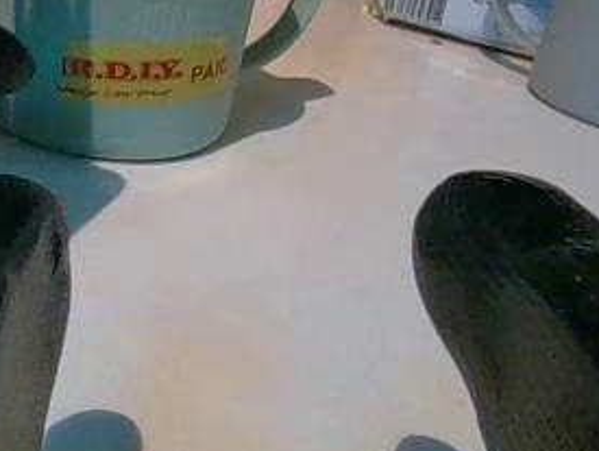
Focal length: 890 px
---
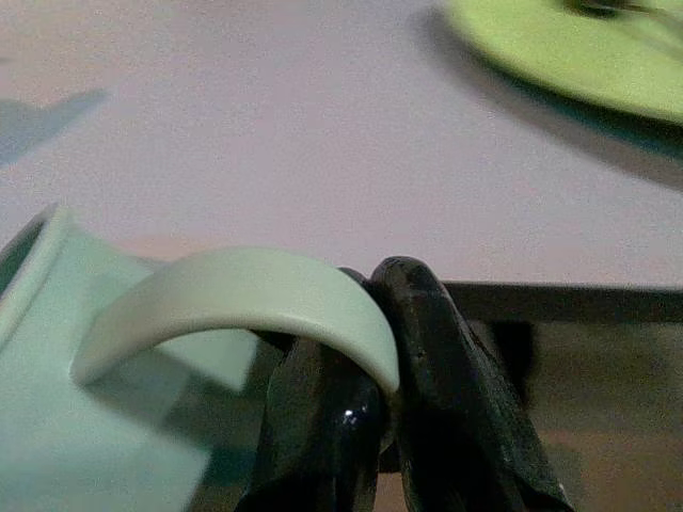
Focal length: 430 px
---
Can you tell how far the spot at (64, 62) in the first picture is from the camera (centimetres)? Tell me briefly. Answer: The depth is 22 cm.
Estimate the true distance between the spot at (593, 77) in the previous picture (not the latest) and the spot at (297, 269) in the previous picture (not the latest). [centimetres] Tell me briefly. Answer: They're about 21 cm apart.
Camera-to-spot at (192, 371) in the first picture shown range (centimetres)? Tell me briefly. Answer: It's roughly 16 cm from the lens.
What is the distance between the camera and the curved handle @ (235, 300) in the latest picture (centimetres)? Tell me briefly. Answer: Roughly 6 cm.
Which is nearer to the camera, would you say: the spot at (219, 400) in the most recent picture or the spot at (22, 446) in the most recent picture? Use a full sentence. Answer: The spot at (22, 446) in the most recent picture is closest.
